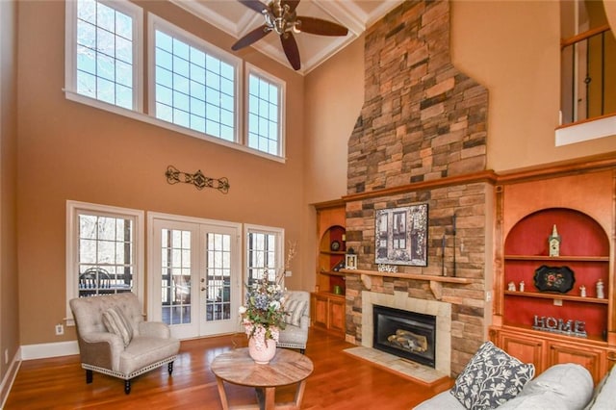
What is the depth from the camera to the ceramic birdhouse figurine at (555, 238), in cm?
386.9
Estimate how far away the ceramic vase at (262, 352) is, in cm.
310.5
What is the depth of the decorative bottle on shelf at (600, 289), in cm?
356.1
